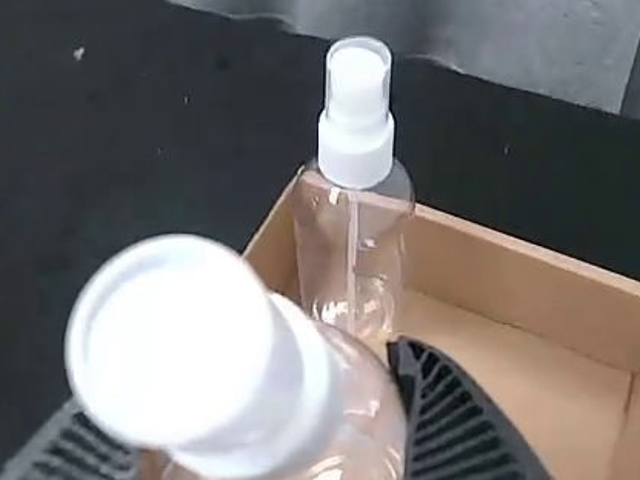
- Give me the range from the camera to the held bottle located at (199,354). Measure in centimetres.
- around 7.3 centimetres
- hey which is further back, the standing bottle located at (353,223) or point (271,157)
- point (271,157)
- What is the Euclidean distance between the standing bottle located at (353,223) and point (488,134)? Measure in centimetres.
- around 14.7 centimetres
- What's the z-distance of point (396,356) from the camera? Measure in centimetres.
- around 12.6 centimetres
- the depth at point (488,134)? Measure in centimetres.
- around 35.0 centimetres
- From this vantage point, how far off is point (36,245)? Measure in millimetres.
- around 328 millimetres
